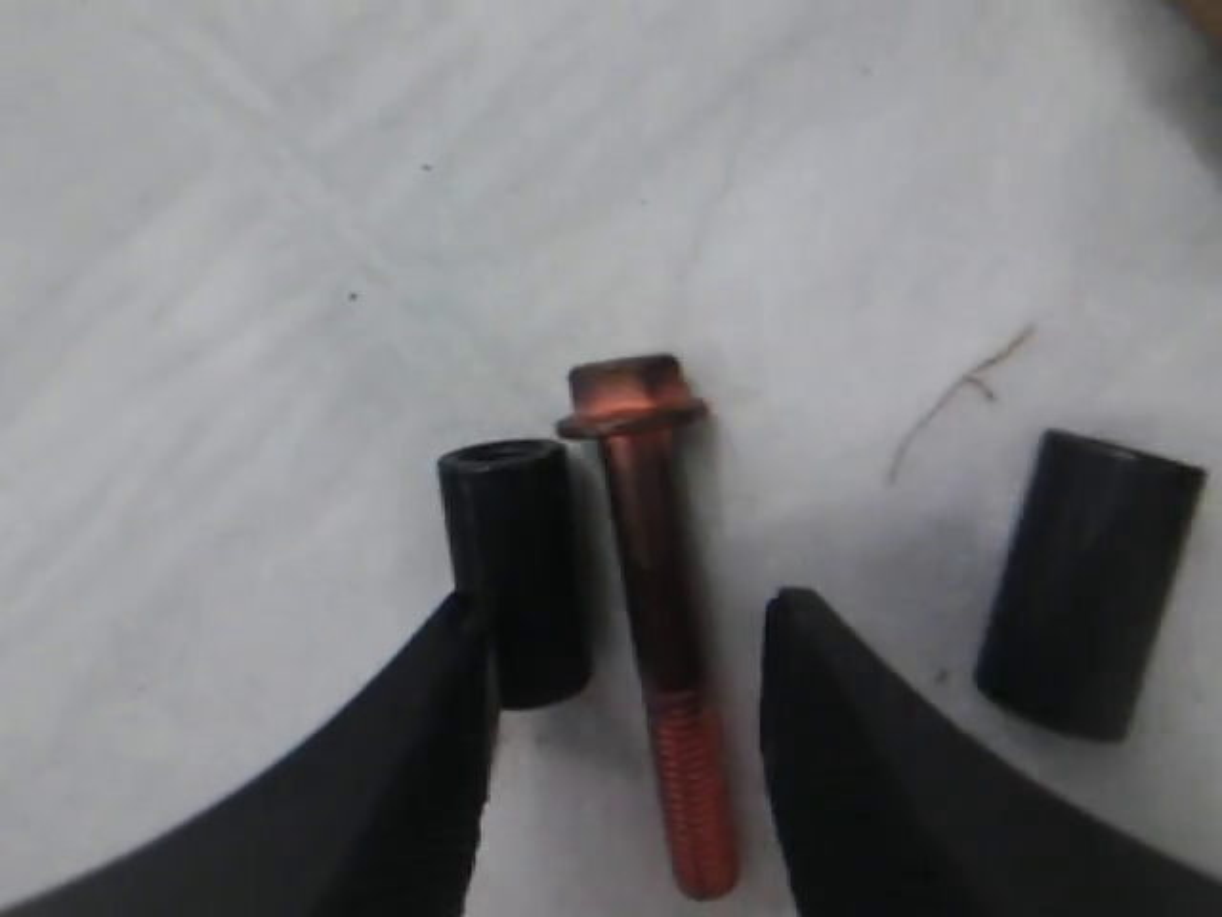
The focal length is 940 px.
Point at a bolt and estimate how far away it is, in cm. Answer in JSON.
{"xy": [659, 633], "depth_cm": 12.6}
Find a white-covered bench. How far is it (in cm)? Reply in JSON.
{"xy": [231, 230], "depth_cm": 15.2}
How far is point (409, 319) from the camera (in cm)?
14.6
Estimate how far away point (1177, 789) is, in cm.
12.4
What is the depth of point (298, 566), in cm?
15.1
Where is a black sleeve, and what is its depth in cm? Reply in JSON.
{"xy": [518, 570], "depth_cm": 12.2}
